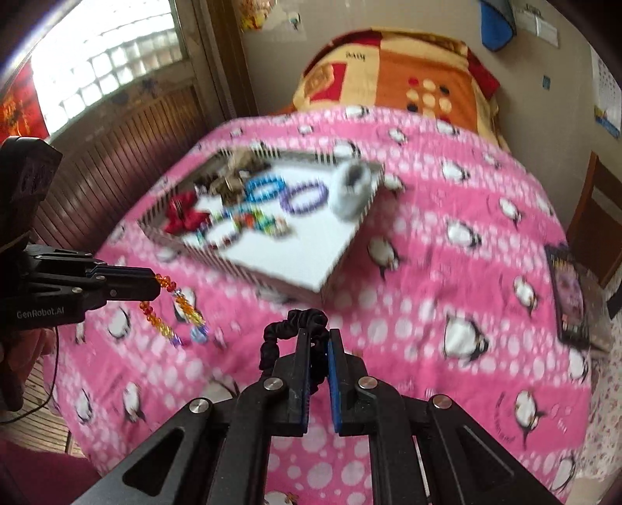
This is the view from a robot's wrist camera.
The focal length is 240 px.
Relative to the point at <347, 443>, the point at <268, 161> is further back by 236mm.
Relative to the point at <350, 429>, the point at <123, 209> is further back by 419mm.
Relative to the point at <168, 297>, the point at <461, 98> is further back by 111mm.
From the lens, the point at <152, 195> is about 404mm away.
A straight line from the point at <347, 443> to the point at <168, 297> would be 251mm long.
